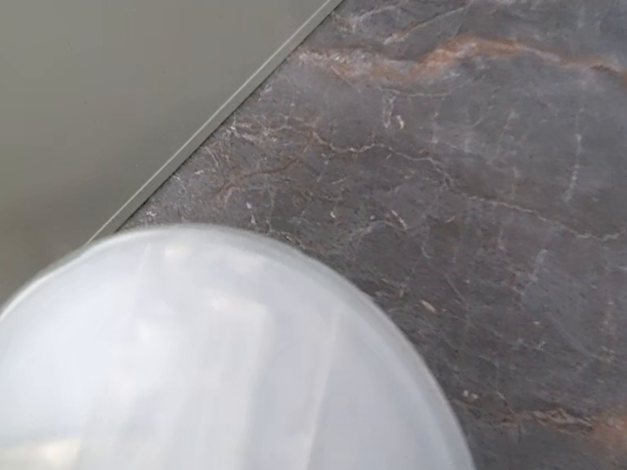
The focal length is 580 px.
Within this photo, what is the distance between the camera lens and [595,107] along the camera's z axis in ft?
0.680

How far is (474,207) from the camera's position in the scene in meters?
0.196

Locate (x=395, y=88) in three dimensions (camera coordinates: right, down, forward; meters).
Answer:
(0.025, -0.047, 0.204)

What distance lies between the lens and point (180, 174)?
0.627 feet

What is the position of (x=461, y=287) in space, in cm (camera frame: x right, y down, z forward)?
(4.0, 1.3, 19.0)

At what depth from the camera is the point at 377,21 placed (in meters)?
0.210

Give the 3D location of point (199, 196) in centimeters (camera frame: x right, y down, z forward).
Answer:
(-3.9, -1.2, 18.9)

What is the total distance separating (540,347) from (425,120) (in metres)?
0.071

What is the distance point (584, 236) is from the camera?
0.196 meters

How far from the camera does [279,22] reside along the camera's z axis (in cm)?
18.2

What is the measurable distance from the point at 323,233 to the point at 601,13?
11.7cm

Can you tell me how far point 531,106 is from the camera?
8.10 inches

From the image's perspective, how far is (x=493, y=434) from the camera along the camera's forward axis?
0.591 ft

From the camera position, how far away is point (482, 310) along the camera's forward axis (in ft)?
0.618
